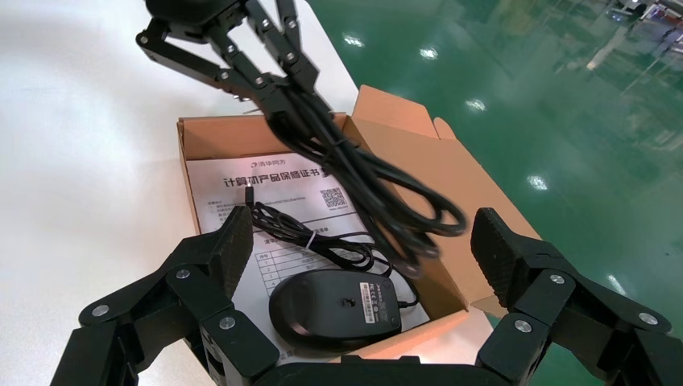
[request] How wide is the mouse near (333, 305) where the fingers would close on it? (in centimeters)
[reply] 5.7 cm
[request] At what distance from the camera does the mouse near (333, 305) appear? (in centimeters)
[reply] 24.7 cm
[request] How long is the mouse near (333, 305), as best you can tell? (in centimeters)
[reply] 9.5 cm
